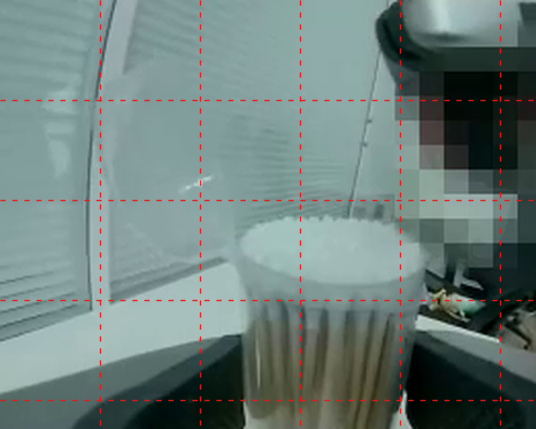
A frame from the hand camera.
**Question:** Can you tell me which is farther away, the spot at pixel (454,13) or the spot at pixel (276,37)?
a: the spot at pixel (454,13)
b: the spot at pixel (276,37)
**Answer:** b: the spot at pixel (276,37)

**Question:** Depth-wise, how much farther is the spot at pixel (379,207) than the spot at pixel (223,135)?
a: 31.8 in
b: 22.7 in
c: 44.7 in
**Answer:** c: 44.7 in

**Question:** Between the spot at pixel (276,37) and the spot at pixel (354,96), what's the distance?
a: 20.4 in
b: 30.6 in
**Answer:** a: 20.4 in

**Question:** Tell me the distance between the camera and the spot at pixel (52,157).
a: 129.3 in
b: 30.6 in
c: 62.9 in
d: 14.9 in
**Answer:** d: 14.9 in

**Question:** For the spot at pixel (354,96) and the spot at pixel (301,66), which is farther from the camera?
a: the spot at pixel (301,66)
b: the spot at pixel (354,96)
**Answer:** b: the spot at pixel (354,96)

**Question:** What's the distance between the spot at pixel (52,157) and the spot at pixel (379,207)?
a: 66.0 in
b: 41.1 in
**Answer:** a: 66.0 in

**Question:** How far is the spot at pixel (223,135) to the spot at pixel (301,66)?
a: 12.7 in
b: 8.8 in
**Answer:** a: 12.7 in

